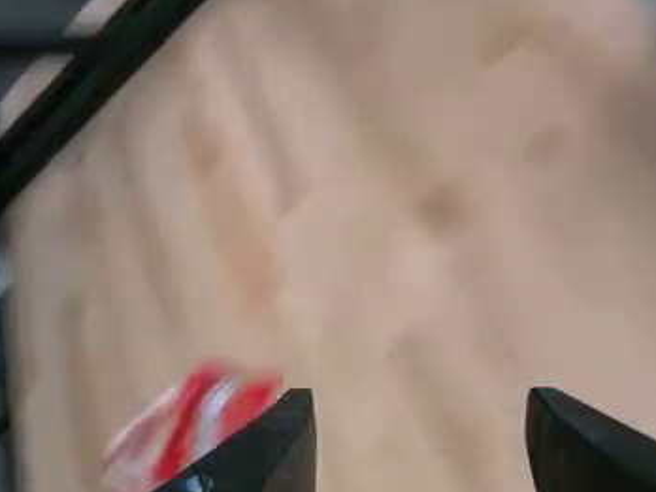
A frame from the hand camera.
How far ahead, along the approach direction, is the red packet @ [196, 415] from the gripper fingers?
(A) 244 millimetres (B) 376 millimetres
A
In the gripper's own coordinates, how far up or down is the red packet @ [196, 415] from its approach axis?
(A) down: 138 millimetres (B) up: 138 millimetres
A
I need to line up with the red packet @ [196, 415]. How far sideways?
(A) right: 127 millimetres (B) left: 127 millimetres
B
